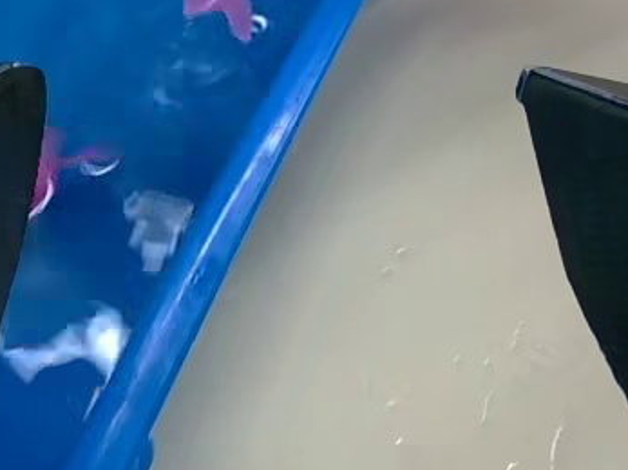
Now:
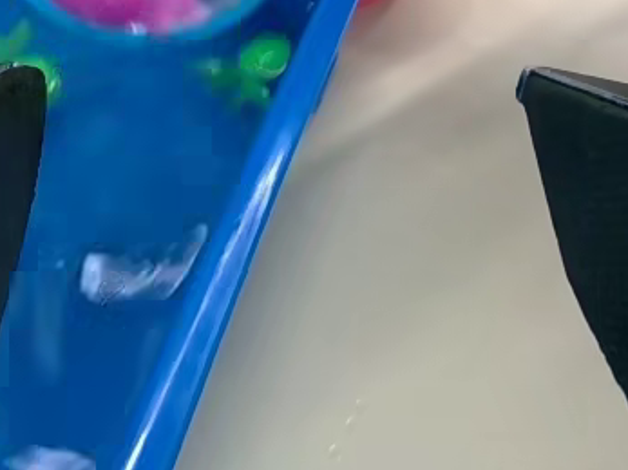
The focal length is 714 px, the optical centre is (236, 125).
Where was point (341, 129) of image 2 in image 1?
[407, 4]
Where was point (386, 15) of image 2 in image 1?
out of view
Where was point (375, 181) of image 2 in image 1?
[437, 55]
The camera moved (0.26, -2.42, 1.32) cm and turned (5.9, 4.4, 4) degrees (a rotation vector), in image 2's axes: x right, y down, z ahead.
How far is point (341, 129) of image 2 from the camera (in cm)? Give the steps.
Same point in image 1: (407, 4)
Lens distortion: small
Corrected for the turn = (407, 4) rotated by (-5.9, -4.4, -4) degrees = (342, 70)
Parallax in y = 70 − 129 = -59 px
Pixels from centre = 70 − 125 = -55 px
Depth = (focal length × move down − pixels from centre × move ahead) / parallax = (714 × (-2.42) − (-55) × 1.32) / (-59) = (-1727.88 − (-72.6)) / (-59) = -1655.28 / (-59) = 28.1 cm
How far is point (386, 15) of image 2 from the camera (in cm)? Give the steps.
Same point in image 1: out of view, so can't triangulate
Depth ≈ 33.6 cm
